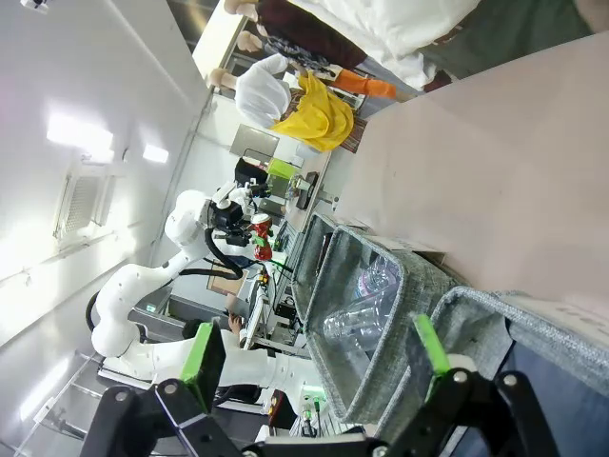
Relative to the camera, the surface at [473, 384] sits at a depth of 9 cm.
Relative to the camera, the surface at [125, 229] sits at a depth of 369 cm.
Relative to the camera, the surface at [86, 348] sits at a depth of 326 cm.
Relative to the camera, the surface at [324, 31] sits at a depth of 169 cm.
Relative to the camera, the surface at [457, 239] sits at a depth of 43 cm.
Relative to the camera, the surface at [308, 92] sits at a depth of 231 cm.
